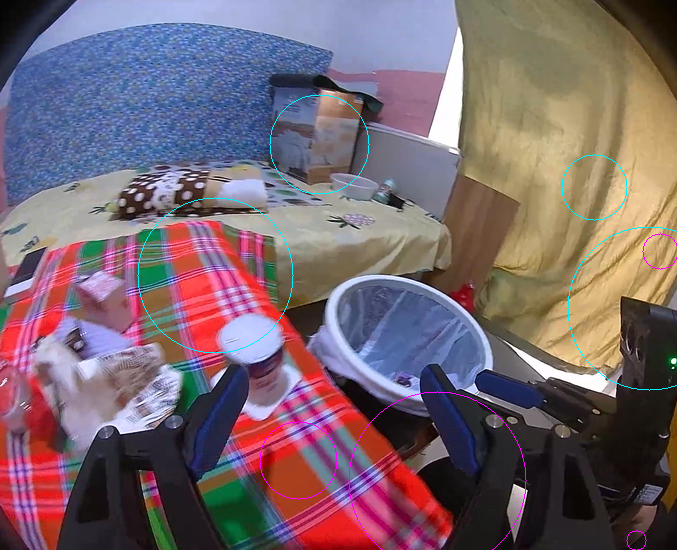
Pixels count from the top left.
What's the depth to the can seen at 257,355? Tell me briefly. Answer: 16.7 centimeters or so.
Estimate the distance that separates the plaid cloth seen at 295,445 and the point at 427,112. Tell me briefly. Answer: I'd say 136.8 centimeters.
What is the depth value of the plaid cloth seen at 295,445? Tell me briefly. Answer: About 16.7 centimeters.
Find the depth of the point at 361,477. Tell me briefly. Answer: It's 15.4 centimeters away.
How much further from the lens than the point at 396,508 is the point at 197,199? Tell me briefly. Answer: It's 52.1 centimeters deeper.
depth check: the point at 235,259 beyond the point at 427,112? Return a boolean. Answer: False
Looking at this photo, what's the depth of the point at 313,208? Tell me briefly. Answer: Close to 90.6 centimeters.
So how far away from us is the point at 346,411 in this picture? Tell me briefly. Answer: Somewhere near 20.9 centimeters.
